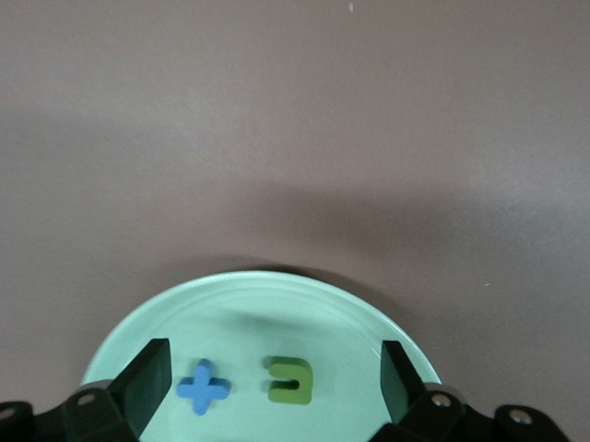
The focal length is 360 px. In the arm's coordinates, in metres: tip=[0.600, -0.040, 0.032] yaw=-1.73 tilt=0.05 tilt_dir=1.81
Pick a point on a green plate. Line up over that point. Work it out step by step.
Green plate: at (259, 314)
Spot straight below the gripper: (281, 330)
Gap right in the picture ≈ -0.013 m
Gap up in the picture ≈ 0.010 m
Picture right, in the arm's axes = (cos(yaw), sin(yaw)) = (cos(-1.73), sin(-1.73)) = (-0.159, -0.987)
Picture up, in the arm's axes = (-sin(yaw), cos(yaw)) = (0.987, -0.159)
Move = gap right · picture right + gap up · picture up = -0.013 · (-0.159, -0.987) + 0.010 · (0.987, -0.159) = (0.012, 0.011) m
New position = tip + move = (0.600, -0.040) + (0.012, 0.011) = (0.612, -0.029) m
Length of the move = √(0.012² + 0.011²) = 0.016 m
Lined up before moving (within 0.02 m)? 0.016 < 0.02, so yes
